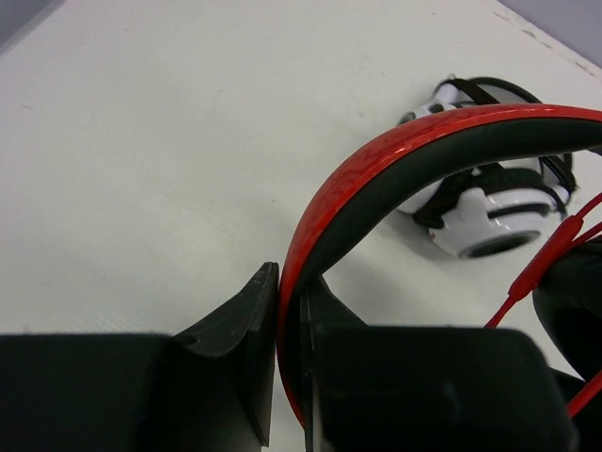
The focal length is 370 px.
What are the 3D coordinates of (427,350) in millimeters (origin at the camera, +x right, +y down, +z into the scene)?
(11, 11, 33)

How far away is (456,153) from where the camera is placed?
100 mm

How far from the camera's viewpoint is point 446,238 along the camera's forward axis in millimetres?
304

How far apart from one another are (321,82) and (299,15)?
8.4 cm

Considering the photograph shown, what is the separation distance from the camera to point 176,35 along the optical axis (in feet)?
1.204

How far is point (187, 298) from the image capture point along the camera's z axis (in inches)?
12.27

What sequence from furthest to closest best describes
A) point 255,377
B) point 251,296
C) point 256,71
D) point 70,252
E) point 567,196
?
1. point 256,71
2. point 567,196
3. point 70,252
4. point 251,296
5. point 255,377

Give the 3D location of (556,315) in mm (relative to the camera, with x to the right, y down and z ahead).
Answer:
(100, 34, 144)

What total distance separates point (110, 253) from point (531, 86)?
18.91 inches

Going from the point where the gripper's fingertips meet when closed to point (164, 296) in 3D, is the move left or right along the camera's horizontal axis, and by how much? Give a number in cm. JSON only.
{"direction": "left", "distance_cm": 11.2}

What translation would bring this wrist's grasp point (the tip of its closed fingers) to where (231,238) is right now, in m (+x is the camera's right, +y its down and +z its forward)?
(-0.058, -0.009, 0.179)

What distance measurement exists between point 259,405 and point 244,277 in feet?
0.788

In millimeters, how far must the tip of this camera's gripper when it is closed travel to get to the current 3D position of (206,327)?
68

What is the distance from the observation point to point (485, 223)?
0.910 ft

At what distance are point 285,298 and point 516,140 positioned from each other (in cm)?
8.1

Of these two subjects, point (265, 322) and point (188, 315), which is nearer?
point (265, 322)

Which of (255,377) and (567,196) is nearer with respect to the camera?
(255,377)

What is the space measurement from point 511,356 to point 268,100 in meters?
0.366

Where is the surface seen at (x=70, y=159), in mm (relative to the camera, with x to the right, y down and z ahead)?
(-208, -63, 324)

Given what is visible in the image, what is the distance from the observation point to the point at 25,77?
0.335 metres

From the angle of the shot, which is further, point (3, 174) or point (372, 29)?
point (372, 29)

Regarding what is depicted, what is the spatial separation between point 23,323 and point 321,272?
29.5cm

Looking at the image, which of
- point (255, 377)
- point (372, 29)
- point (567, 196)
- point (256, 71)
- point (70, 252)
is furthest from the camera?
point (372, 29)

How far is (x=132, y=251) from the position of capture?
0.314m

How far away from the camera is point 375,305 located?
0.334 meters

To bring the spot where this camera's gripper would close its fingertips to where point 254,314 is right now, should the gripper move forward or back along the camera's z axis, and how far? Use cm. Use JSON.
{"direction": "back", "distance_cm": 5.7}

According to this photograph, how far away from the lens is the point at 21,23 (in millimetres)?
350
